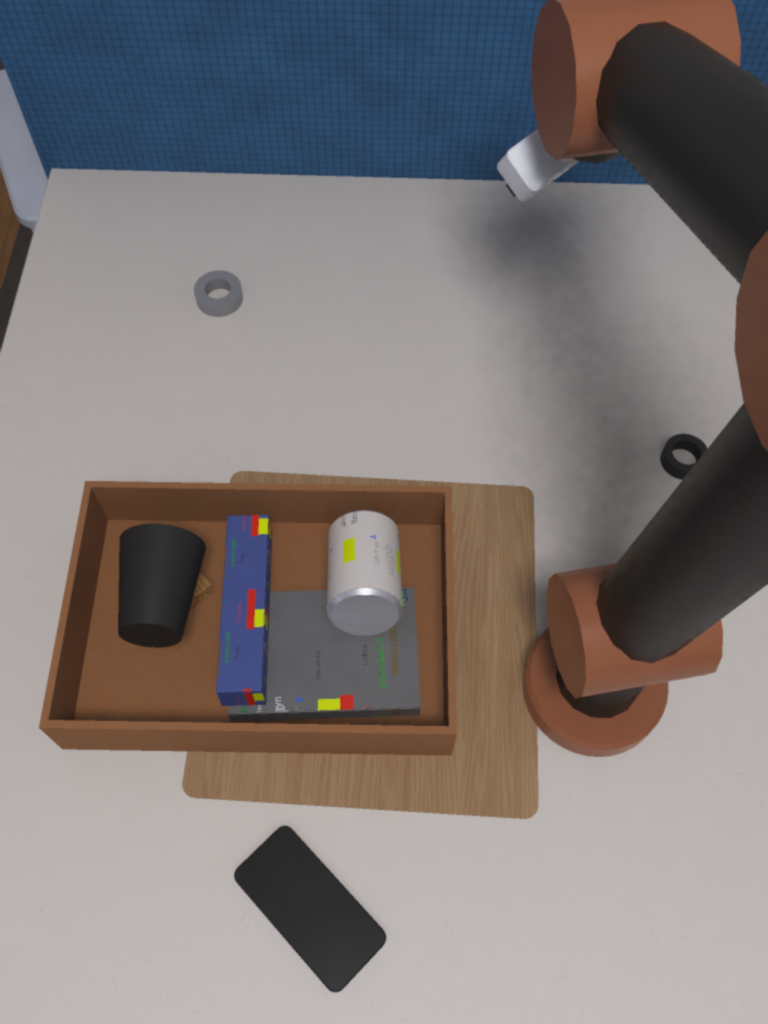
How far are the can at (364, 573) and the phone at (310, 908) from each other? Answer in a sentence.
I'd say 30.7 cm.
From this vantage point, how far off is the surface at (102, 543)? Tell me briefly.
Roughly 104.3 cm from the viewpoint.
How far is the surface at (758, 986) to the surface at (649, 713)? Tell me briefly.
Just about 24.8 cm.
